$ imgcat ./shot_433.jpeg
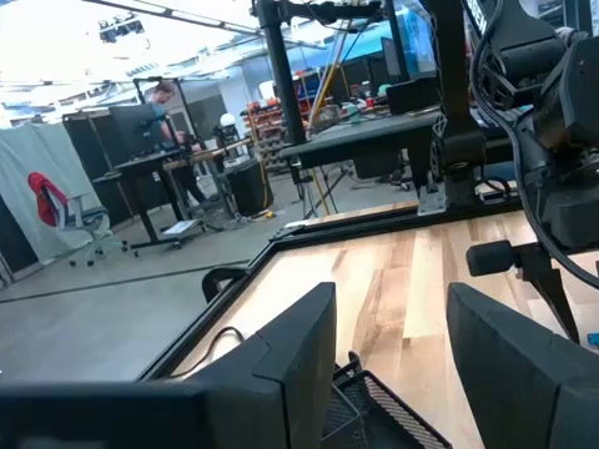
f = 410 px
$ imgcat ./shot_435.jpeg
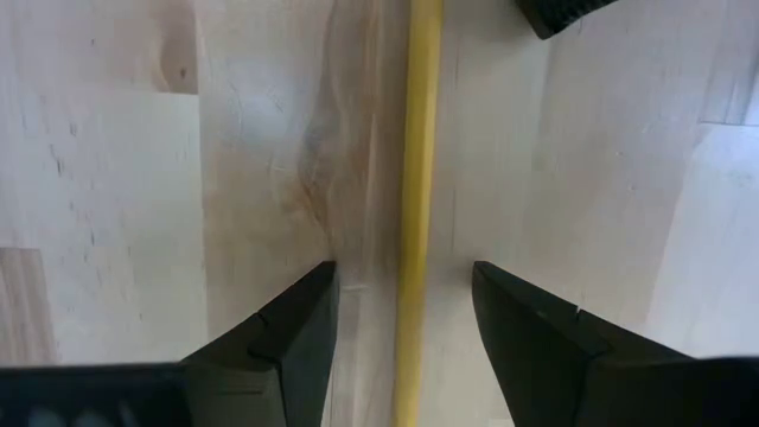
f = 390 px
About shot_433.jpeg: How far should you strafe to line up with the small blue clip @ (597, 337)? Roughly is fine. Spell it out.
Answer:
eight inches to the right
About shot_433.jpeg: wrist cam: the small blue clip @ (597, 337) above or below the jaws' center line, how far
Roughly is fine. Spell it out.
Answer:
six inches down
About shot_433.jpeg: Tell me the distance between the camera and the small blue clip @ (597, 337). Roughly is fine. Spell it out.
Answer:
fourteen inches
